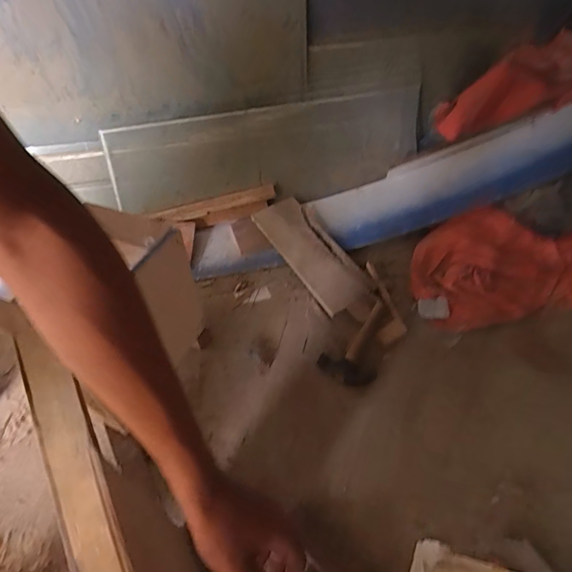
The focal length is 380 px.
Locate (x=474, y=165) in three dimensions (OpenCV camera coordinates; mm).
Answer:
(605, -385, 1228)

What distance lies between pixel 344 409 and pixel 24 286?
67.6 cm

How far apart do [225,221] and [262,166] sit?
236mm

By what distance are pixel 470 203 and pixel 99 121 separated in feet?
3.687

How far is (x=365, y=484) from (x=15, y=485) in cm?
65.4

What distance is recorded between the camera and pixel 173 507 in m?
0.661

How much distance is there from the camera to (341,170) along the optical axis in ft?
4.353

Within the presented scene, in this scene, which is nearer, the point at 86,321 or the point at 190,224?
the point at 86,321

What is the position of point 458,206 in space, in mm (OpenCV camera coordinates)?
(551, -254, 1223)

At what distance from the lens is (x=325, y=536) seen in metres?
0.654

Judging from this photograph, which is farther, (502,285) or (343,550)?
(502,285)

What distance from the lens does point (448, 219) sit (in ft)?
3.676

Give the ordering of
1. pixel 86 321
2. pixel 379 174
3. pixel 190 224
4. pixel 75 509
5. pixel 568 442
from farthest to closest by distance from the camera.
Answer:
pixel 379 174 > pixel 190 224 > pixel 568 442 > pixel 75 509 > pixel 86 321

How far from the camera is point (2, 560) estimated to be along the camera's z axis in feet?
2.131

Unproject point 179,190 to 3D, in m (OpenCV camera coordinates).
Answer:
(-0.320, -0.287, 1.149)

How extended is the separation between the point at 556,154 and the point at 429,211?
0.402 m

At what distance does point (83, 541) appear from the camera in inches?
14.20

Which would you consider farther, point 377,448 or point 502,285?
point 502,285

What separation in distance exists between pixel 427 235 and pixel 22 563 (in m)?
1.139

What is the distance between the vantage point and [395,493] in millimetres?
700

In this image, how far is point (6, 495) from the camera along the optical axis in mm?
710

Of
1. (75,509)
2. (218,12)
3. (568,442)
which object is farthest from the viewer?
(218,12)

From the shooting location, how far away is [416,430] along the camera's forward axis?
77.7 cm
